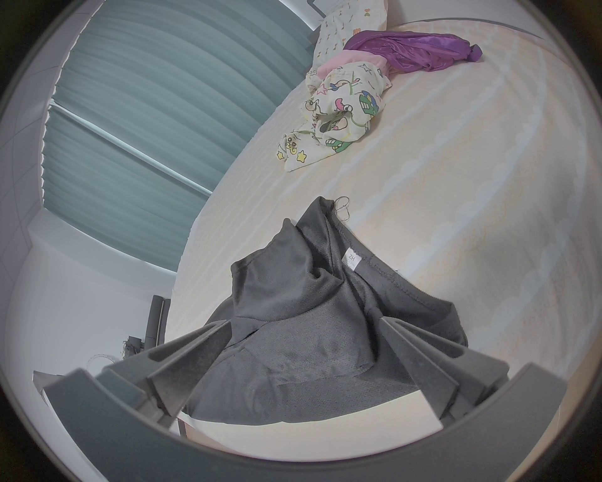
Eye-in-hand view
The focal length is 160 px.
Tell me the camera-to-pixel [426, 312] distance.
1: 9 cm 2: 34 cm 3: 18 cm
1
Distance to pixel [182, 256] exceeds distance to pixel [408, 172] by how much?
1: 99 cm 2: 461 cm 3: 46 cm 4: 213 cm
1
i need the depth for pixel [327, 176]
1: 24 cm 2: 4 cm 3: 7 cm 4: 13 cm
1
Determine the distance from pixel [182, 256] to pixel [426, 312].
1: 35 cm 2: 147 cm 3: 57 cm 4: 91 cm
2
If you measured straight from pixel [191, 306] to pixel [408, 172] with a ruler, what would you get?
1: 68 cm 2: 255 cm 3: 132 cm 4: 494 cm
1
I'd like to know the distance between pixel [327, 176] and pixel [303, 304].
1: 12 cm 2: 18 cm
2
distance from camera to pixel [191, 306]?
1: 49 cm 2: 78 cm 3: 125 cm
1
